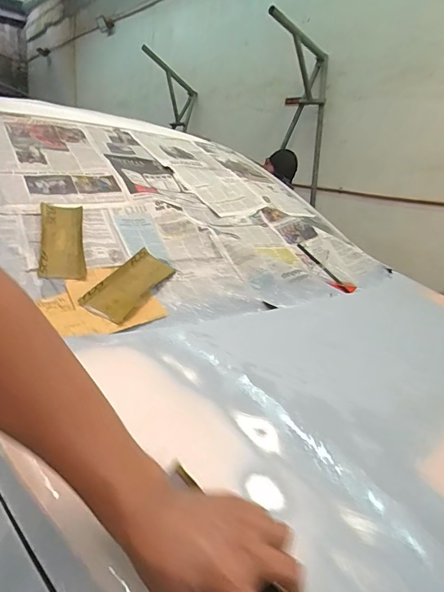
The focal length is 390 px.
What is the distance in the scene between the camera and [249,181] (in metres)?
1.459

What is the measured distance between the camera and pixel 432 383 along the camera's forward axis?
2.298 feet

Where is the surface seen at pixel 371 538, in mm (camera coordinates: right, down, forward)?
(164, 267, 429)

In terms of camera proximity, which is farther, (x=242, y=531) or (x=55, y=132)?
(x=55, y=132)

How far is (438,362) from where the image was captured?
0.796m

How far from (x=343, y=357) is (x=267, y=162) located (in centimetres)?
164.4

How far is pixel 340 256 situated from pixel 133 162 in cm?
71.1

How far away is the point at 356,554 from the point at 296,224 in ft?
3.336

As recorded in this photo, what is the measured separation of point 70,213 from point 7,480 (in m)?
0.625

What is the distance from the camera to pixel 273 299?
0.931 meters

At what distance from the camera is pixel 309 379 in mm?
643

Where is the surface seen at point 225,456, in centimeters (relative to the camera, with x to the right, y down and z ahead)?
(0.4, 19.4, 47.1)

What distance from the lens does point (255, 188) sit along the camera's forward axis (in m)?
1.422

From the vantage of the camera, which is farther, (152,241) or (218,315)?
(152,241)

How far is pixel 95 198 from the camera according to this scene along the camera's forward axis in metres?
0.956

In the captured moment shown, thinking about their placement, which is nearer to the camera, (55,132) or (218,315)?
(218,315)

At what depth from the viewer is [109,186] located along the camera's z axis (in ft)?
3.275

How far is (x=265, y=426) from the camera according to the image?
529 mm

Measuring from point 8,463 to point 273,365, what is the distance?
0.401 m

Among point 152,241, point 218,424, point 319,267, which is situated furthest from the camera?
point 319,267

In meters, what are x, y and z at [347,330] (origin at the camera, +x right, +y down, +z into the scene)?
(0.272, 0.075, 0.841)

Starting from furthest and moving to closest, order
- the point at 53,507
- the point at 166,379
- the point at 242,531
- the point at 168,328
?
the point at 168,328, the point at 166,379, the point at 53,507, the point at 242,531

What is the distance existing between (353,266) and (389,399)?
0.715 metres
